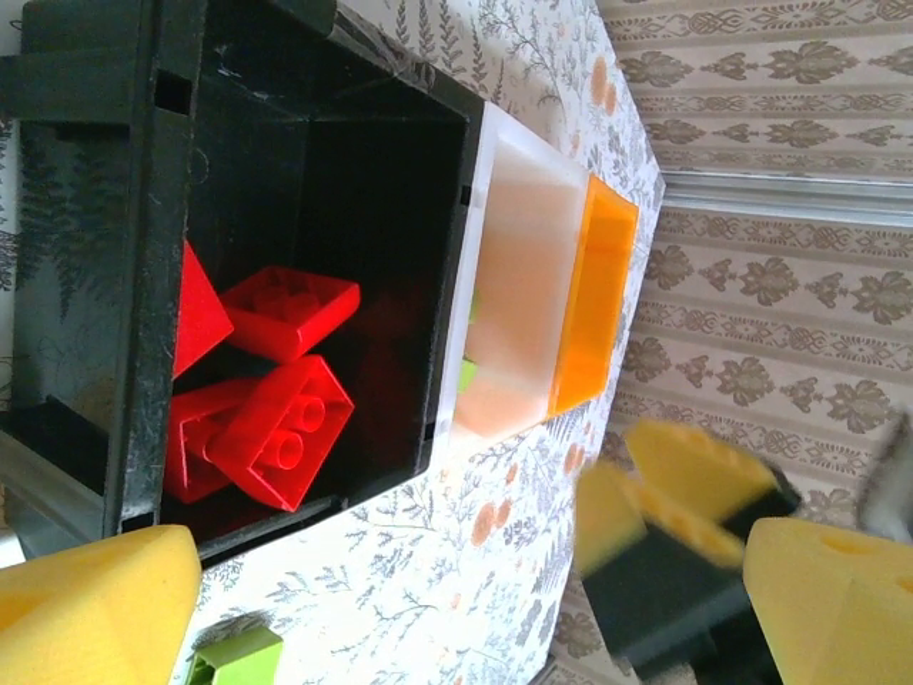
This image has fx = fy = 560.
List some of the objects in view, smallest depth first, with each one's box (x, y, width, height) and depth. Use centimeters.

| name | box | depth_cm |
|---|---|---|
| red toy brick | [173, 241, 60, 137] | 17.0 |
| red toy brick | [164, 380, 93, 124] | 18.3 |
| red toy brick | [205, 355, 149, 156] | 18.9 |
| red toy brick | [221, 267, 138, 97] | 19.3 |
| black plastic bin | [0, 0, 482, 564] | 21.0 |
| white plastic bin | [432, 103, 157, 362] | 31.3 |
| green toy brick | [458, 358, 20, 34] | 32.6 |
| orange plastic bin | [549, 176, 90, 241] | 40.1 |

